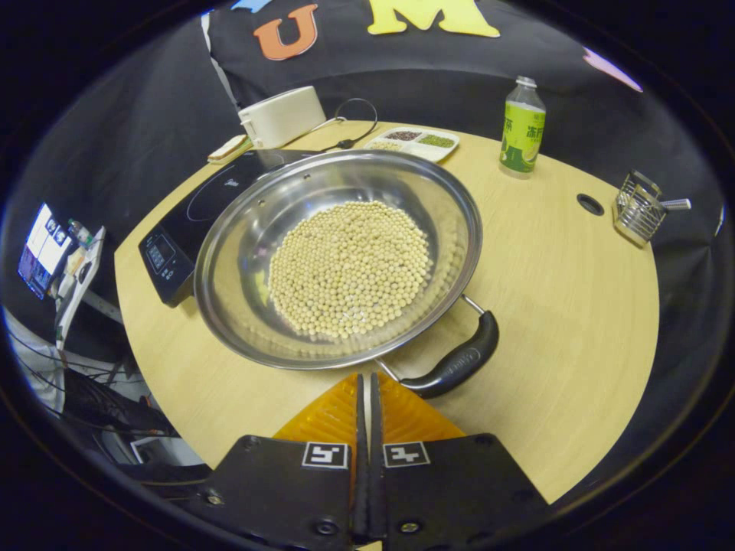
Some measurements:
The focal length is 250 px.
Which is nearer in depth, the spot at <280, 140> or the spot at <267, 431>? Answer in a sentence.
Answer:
That would be the spot at <267, 431>.
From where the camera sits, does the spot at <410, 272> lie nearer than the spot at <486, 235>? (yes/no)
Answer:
yes
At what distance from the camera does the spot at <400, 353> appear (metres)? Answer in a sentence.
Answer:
It's about 0.209 m away.
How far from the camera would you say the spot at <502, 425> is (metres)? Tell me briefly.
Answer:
Roughly 0.148 m from the viewpoint.
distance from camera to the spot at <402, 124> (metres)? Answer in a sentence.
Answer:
The spot at <402, 124> sits about 0.508 m away.
